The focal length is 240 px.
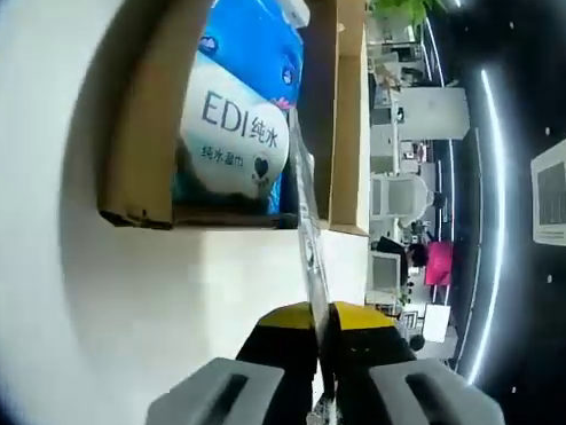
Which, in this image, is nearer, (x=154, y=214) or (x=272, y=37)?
(x=154, y=214)

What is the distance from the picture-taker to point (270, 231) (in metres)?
0.287

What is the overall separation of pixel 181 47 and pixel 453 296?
550.3 cm

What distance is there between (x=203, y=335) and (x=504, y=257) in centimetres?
399.7

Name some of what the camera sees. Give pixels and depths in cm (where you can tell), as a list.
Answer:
- thin printed sheet [304, 214]
- box [138, 123]: 8.6 cm

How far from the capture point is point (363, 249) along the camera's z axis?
81.8cm

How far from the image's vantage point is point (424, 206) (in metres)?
2.183

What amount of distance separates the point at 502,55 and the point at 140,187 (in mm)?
4203

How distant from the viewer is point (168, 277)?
0.163 metres

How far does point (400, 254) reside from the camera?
197.8 cm

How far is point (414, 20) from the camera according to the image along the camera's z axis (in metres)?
0.442

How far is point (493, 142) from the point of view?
2.610 m

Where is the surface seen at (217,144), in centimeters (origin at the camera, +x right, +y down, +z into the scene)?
(-3.6, -3.6, 12.4)

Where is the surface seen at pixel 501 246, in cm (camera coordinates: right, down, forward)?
(322.0, 60.5, 248.7)

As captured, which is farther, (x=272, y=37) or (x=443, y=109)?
(x=443, y=109)

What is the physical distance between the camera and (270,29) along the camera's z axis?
0.493 feet

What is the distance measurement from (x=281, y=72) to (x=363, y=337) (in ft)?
0.621

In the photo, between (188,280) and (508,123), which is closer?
(188,280)
